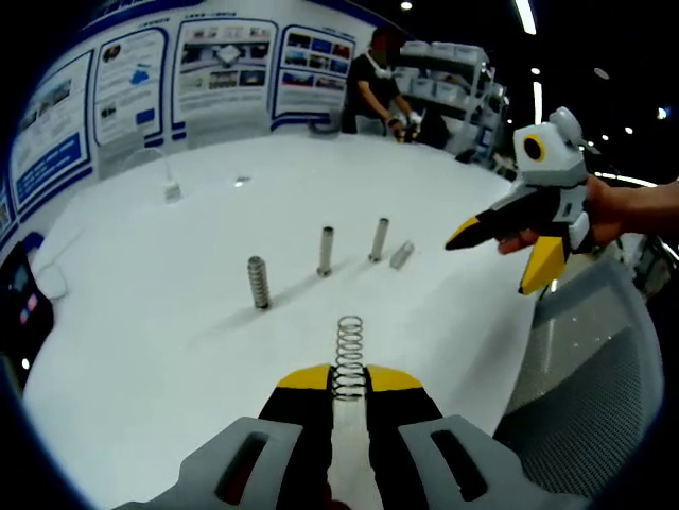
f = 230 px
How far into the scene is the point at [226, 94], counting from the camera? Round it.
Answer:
Roughly 139 cm from the viewpoint.
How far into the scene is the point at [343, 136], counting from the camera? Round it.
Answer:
Roughly 115 cm from the viewpoint.
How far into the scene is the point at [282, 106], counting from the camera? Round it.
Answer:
Roughly 185 cm from the viewpoint.
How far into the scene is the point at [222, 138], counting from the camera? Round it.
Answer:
Roughly 82 cm from the viewpoint.
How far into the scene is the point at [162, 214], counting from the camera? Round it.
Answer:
Roughly 31 cm from the viewpoint.
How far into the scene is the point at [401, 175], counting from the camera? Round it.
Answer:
Roughly 62 cm from the viewpoint.
